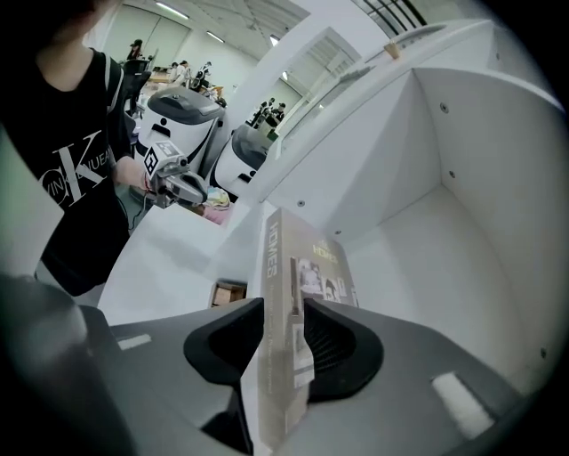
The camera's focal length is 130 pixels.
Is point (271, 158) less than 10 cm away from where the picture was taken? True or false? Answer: False
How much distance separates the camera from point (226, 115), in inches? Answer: 40.1 in
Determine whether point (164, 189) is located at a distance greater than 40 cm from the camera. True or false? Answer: False
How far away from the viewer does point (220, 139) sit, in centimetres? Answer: 113.5 cm
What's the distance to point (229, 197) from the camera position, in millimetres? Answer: 1007 mm
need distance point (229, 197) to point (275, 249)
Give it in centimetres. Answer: 99.2 cm
